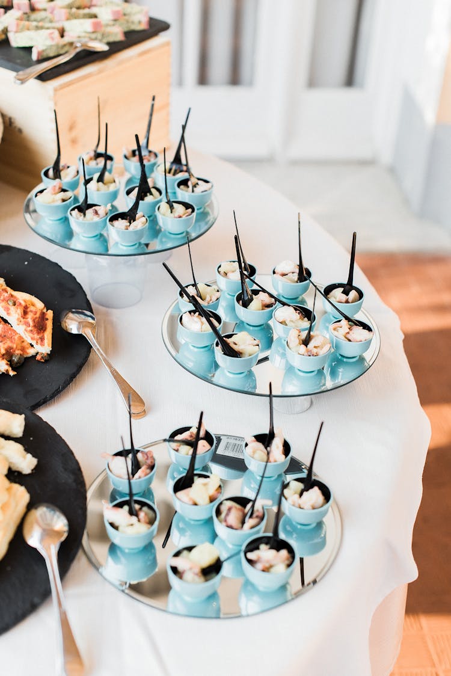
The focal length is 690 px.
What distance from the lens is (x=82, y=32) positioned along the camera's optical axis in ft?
4.82

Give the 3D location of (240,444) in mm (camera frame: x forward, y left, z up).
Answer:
(937, -21, -145)

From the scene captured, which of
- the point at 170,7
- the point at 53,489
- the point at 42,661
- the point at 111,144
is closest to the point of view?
the point at 42,661

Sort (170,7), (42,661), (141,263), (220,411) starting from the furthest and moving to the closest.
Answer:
1. (170,7)
2. (141,263)
3. (220,411)
4. (42,661)

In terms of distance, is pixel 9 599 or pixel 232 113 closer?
pixel 9 599

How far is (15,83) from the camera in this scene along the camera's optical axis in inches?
52.0

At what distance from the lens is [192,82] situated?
3289 millimetres

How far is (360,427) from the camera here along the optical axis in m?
1.00

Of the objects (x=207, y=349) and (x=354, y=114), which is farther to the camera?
(x=354, y=114)

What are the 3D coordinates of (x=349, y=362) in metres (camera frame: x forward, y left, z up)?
(1.02, -0.18, -0.04)

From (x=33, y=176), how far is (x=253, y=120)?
2.13 metres

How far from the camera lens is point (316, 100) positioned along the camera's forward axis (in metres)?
3.40

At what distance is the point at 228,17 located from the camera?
3.15 m

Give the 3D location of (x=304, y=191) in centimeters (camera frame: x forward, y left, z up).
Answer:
(326, -37, 69)

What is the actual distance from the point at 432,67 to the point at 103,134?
1894 mm

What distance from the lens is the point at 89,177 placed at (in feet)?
4.25

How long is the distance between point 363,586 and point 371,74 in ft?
9.97

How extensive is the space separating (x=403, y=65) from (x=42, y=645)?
10.3ft

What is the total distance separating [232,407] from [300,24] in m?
2.60

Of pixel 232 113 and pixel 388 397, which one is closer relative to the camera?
pixel 388 397

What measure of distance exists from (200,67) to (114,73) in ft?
6.44

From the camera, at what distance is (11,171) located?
154 cm

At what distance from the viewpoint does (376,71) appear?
334 centimetres
